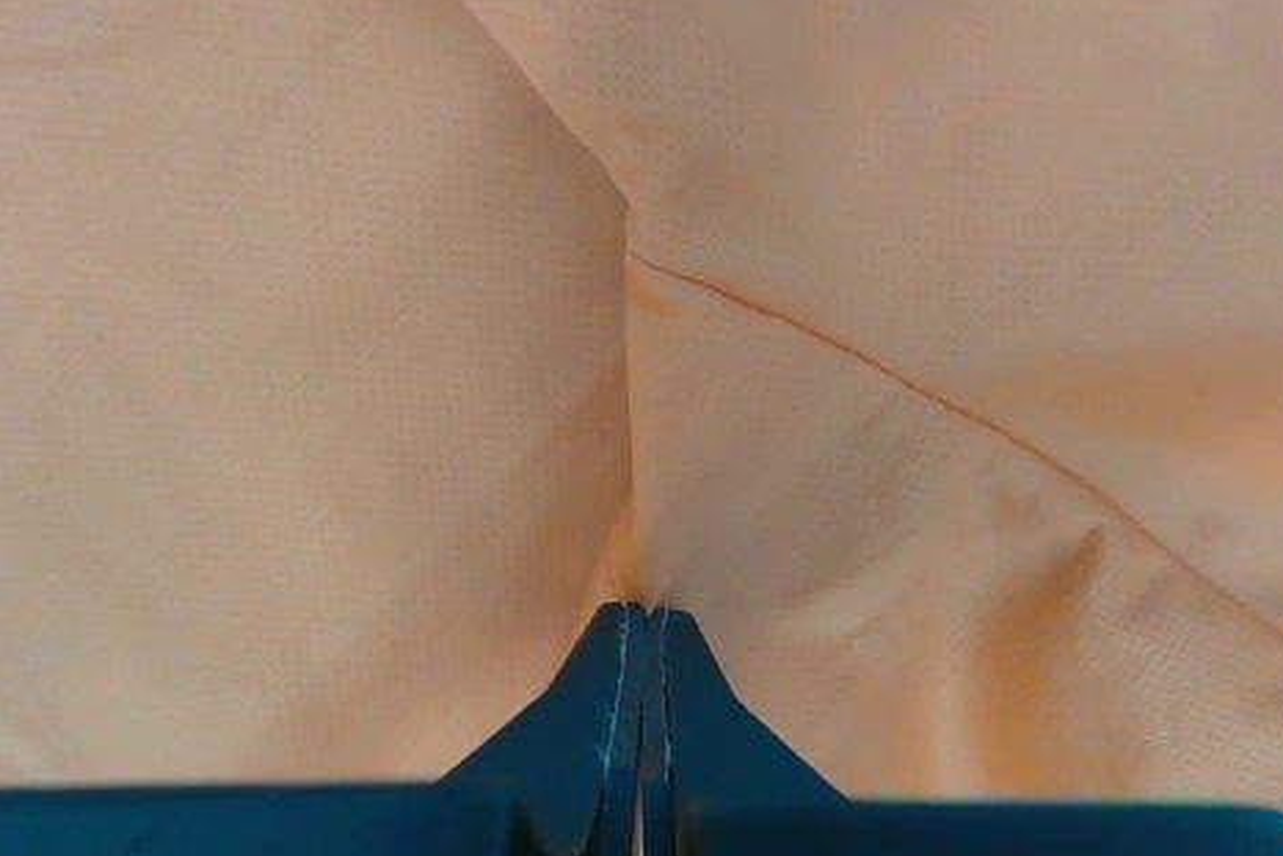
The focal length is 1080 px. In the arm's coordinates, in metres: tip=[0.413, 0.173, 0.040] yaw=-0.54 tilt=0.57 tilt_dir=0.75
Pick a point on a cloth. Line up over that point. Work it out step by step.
Cloth: pixel (349, 260)
Going straight down, the gripper lands at: (625, 580)
Offset right in the picture ≈ -0.037 m
Offset up in the picture ≈ 0.049 m
Picture right, in the arm's axes = (cos(yaw), sin(yaw)) = (cos(-0.54), sin(-0.54)) = (0.858, -0.514)
Picture up, in the arm's axes = (-sin(yaw), cos(yaw)) = (0.514, 0.858)
Move = offset right × picture right + offset up × picture up = -0.037 × (0.858, -0.514) + 0.049 × (0.514, 0.858) = (-0.007, 0.061) m
Goal = tip + move = (0.413, 0.173) + (-0.007, 0.061) = (0.406, 0.234) m
Length of the move = √((-0.007)² + 0.061²) = 0.061 m
Already lined up (within 0.02 m)? 0.061 ≥ 0.02, so no
